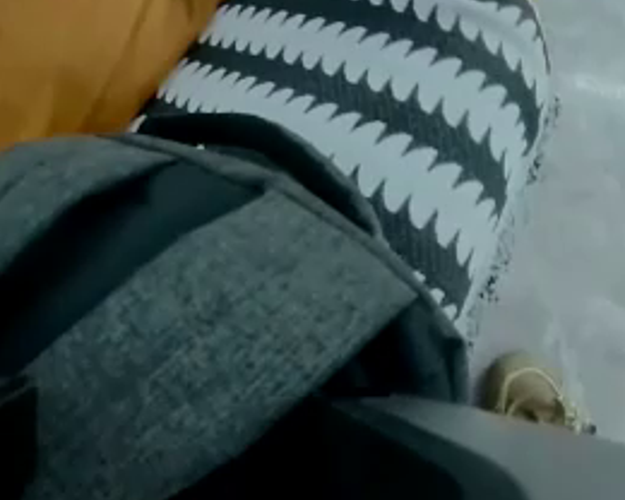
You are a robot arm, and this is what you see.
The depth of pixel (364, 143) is 21.5 centimetres.
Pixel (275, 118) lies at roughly 23.1 centimetres from the camera.
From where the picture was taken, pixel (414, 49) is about 21.9 centimetres away.
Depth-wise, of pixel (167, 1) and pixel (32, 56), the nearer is pixel (32, 56).
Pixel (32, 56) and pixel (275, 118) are 20.0 centimetres apart.
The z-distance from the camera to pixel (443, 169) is 20.8 centimetres.
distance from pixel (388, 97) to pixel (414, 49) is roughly 3.9 centimetres
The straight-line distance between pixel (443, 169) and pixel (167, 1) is 24.7 centimetres.
